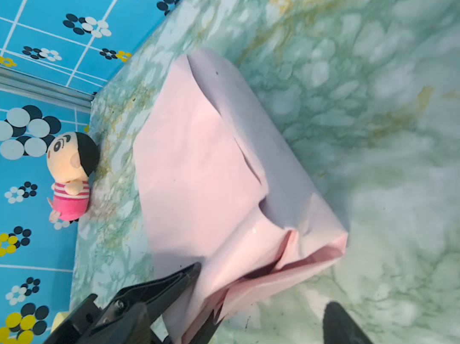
The side-to-side move that centers the gripper on the wrapping paper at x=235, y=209 is 0.004 meters right.
To be level with the wrapping paper, the gripper must still advance 0.086 meters.
